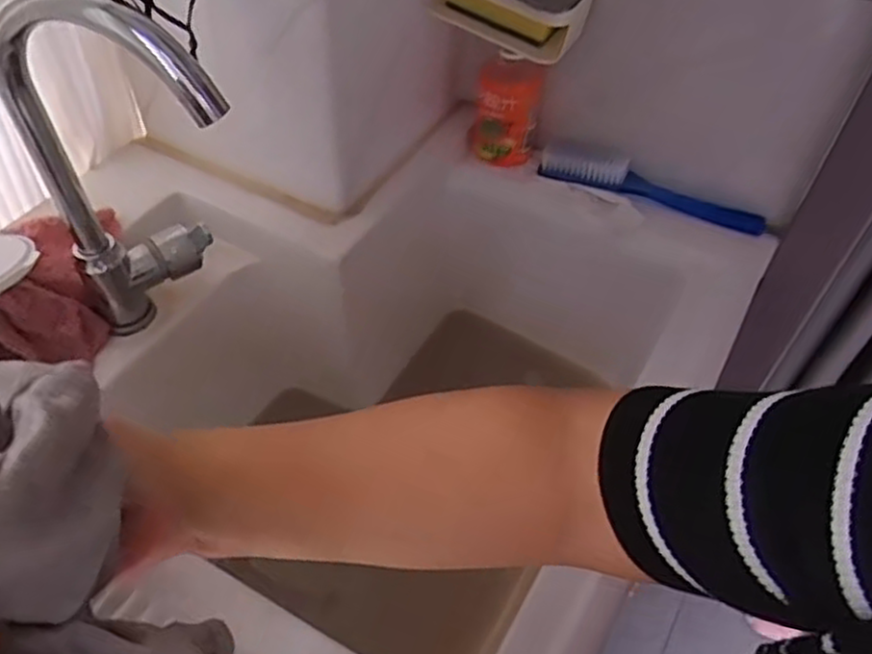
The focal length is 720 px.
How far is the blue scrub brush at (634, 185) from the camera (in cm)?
75.1
